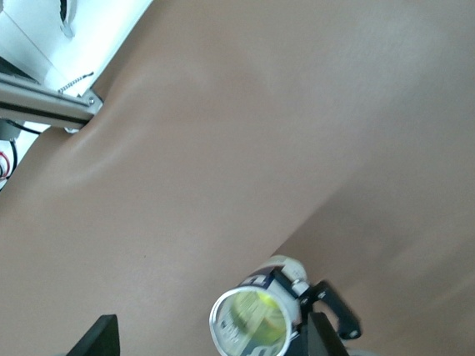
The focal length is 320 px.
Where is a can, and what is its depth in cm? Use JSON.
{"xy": [254, 318], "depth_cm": 33.1}
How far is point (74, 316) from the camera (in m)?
0.580
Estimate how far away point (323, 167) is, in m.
0.467
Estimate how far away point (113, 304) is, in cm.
56.0
